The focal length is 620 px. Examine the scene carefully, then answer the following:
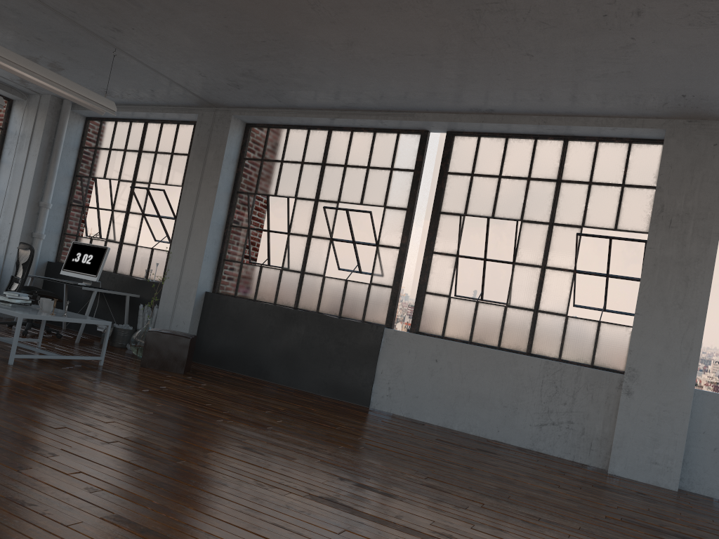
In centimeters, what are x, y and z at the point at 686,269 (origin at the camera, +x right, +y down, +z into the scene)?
(288, -15, 548)

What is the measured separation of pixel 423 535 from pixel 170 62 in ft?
18.6

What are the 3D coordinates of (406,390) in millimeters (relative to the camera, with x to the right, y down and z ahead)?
(499, 1108, 6648)

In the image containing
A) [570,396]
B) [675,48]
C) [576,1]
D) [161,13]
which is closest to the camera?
[576,1]

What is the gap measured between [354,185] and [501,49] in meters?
2.79

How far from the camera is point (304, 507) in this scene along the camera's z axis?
10.00 ft

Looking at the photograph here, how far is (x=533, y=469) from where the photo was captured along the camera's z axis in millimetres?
5102

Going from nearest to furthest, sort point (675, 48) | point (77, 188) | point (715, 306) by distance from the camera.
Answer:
point (675, 48) < point (77, 188) < point (715, 306)

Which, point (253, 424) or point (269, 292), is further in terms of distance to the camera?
point (269, 292)

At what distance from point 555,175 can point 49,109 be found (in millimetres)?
7119

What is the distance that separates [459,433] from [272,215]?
3505mm

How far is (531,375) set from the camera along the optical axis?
241 inches

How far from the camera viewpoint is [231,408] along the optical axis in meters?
5.25

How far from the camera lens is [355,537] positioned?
277 centimetres

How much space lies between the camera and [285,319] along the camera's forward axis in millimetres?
7391

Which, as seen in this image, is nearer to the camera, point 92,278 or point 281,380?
point 281,380

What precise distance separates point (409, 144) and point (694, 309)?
3.44m

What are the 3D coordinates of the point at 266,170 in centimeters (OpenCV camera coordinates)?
(-119, -149, 797)

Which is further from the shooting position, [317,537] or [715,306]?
[715,306]

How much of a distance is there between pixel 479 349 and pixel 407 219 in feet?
5.52

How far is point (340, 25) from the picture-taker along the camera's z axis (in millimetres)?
5073

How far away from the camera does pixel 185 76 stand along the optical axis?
278 inches

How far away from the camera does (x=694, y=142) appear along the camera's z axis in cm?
558
